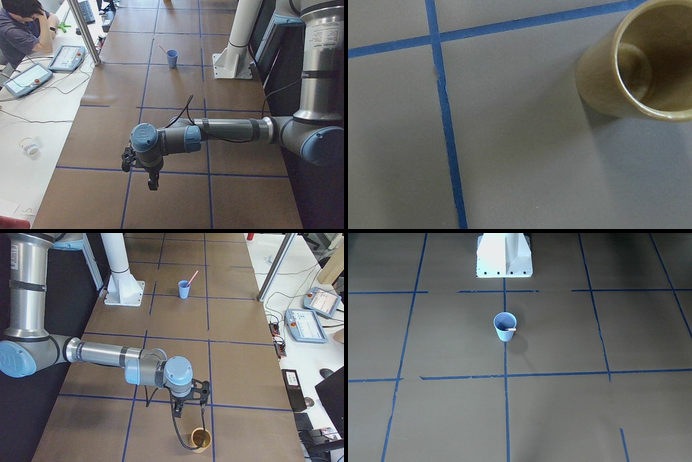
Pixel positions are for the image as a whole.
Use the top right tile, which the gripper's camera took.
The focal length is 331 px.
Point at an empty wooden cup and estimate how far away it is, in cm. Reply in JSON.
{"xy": [658, 62], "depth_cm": 31.5}
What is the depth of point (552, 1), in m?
0.351
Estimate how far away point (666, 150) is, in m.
0.336
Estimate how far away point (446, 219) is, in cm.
34.8
